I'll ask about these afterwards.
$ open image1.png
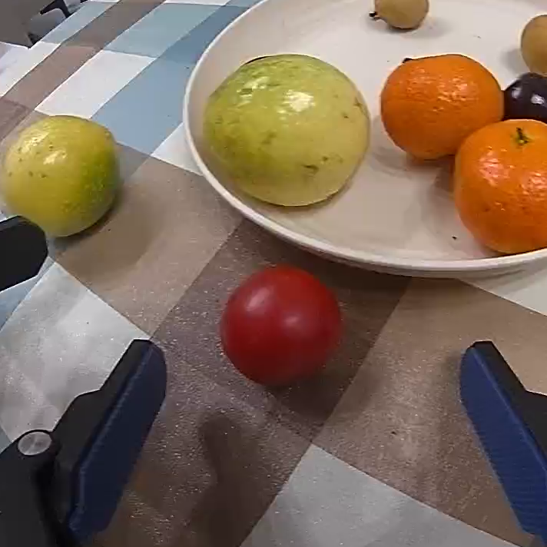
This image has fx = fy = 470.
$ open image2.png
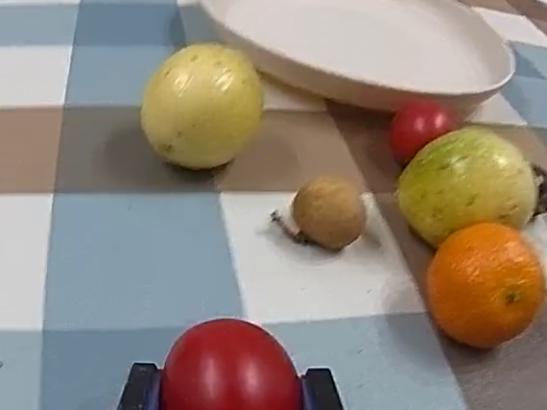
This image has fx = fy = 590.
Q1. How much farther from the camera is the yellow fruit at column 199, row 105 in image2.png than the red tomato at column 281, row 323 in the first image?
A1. 12.6 cm.

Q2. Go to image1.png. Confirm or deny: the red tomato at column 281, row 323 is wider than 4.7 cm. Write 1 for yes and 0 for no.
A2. 0

